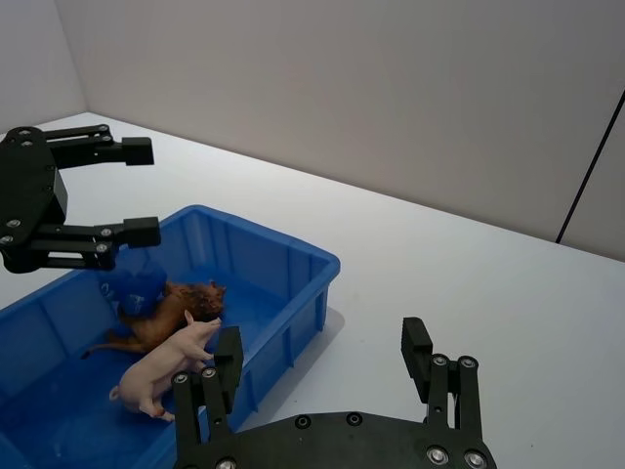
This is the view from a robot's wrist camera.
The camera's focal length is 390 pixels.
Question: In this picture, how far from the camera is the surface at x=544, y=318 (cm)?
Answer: 36.7

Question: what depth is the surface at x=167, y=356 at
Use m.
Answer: 0.289

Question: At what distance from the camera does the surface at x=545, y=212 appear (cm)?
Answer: 46.9

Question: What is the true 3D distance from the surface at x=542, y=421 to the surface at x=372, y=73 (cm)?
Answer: 42.3

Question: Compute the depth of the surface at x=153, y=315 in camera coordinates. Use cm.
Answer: 33.1

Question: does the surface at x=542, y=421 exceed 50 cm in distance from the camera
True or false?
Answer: false

